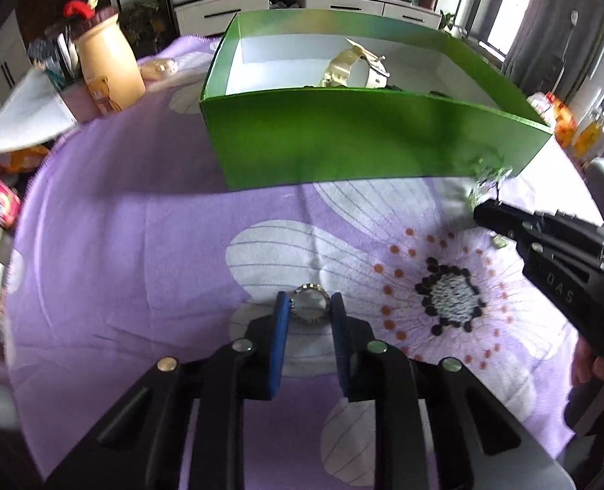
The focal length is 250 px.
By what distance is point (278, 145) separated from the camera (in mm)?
129

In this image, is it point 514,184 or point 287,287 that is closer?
point 287,287

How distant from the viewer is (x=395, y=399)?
0.056m

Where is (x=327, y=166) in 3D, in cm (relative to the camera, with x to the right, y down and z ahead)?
(1.6, -4.9, 15.1)

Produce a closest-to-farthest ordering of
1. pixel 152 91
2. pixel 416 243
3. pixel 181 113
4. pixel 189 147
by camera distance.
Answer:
1. pixel 416 243
2. pixel 189 147
3. pixel 181 113
4. pixel 152 91

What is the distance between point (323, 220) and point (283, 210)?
0.085 feet

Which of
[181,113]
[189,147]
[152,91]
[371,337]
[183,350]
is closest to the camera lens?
[371,337]

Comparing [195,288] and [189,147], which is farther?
[189,147]

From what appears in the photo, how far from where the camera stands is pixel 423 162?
0.154 metres

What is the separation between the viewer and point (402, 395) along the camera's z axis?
0.186 feet

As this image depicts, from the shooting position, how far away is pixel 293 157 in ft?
0.458

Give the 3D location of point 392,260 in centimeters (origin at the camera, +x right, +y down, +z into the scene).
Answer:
(5.5, 0.9, 14.4)

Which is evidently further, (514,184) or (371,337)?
(514,184)

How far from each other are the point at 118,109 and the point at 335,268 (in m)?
0.311

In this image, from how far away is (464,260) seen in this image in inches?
5.69

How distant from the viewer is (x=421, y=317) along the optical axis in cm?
12.9

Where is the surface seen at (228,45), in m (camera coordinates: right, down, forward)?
(-0.062, -0.163, 0.147)

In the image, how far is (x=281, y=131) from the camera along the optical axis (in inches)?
4.69

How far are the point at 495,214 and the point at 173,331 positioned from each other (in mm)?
218

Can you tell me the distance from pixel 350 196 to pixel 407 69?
248mm

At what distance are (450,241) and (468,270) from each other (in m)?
0.024

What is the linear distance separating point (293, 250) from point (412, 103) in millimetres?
107

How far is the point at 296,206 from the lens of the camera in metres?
0.157
